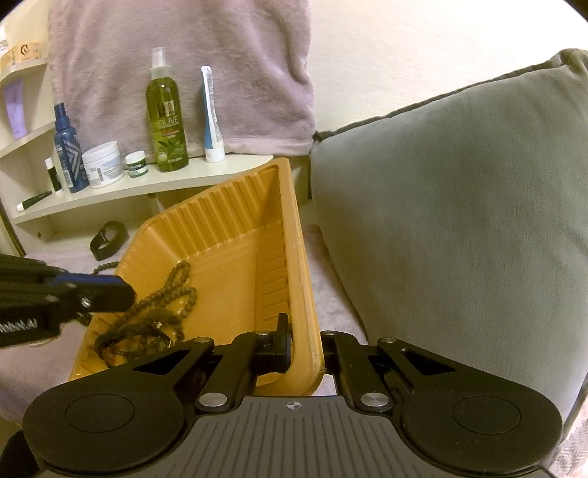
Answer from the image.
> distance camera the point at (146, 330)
Roughly 19.9 centimetres.
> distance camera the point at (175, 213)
Roughly 29.9 centimetres.
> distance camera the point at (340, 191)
Roughly 26.7 centimetres.
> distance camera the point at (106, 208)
Roughly 41.2 centimetres.
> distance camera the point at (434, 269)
Roughly 17.2 centimetres.
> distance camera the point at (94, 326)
Roughly 17.1 centimetres.
